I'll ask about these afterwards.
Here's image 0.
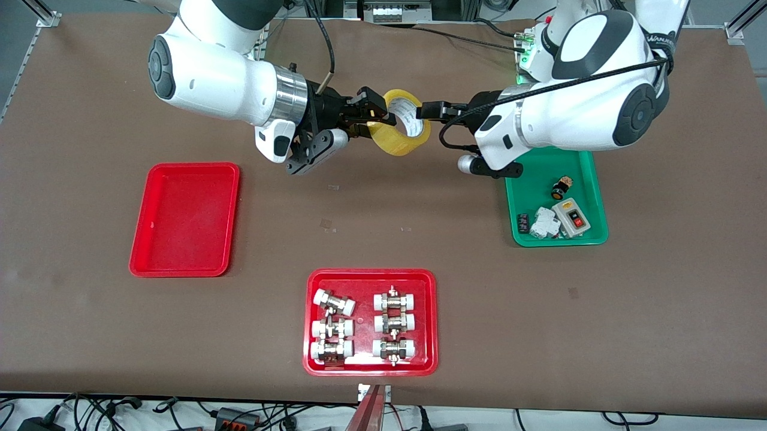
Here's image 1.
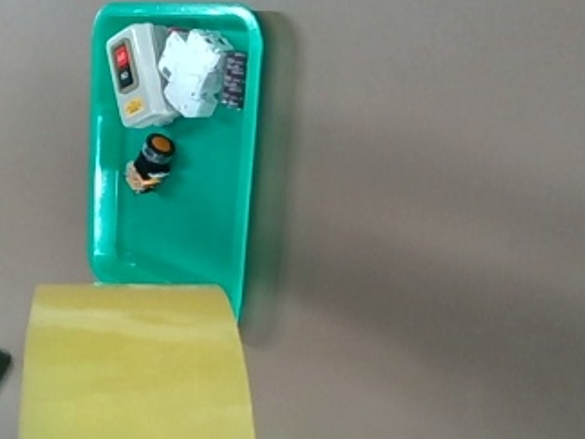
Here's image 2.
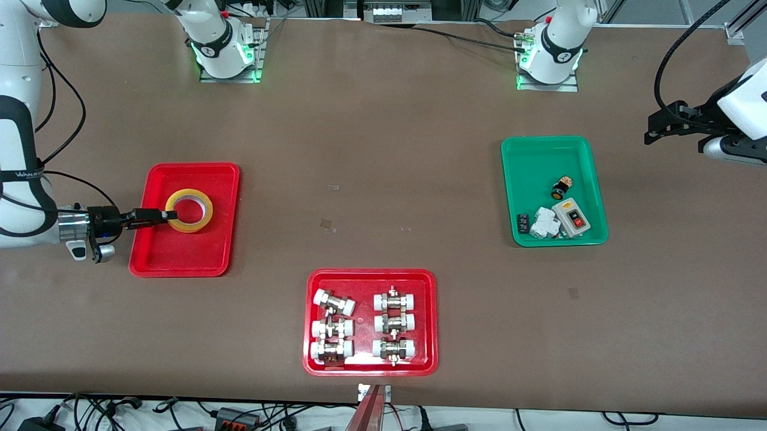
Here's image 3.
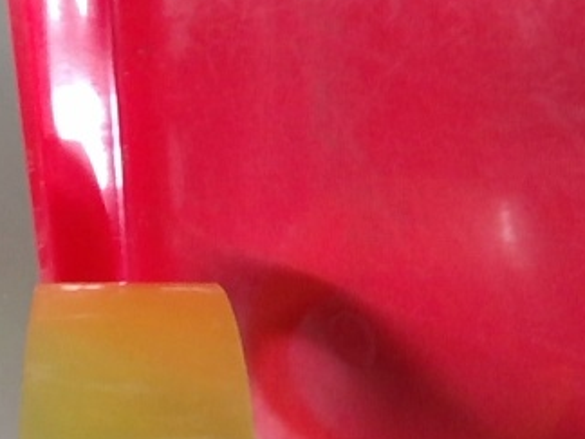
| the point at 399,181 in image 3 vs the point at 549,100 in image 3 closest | point at 549,100 in image 3 |
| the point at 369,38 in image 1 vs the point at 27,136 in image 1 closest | point at 369,38 in image 1 |
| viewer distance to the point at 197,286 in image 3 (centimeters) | 17 |
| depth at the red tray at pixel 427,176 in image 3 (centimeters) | 17 |
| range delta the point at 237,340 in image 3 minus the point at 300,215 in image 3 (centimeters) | -5 |
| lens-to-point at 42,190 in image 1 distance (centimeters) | 97 |
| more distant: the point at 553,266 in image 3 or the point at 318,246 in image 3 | point at 318,246 in image 3 |
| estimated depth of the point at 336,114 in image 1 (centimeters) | 63 |
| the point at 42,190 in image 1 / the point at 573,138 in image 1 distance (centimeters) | 72 |
